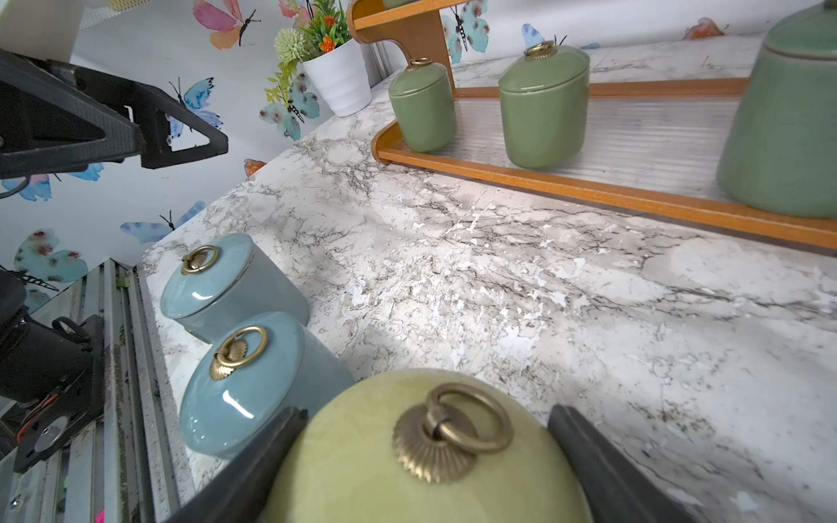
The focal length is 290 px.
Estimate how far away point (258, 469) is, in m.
0.073
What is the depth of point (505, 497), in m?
0.061
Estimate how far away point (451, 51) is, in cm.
64.7
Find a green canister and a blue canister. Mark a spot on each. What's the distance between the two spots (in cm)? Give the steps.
Green canister: pixel (545, 84), depth ≈ 23.2 cm
Blue canister: pixel (228, 284), depth ≈ 21.3 cm
Offset across the image ≈ 28.0 cm
Depth offset = 23.2 − 21.3 = 1.9 cm
Straight-line distance = √(offset across the image² + depth offset²) = √(28.0² + 1.9²) = 28.1 cm
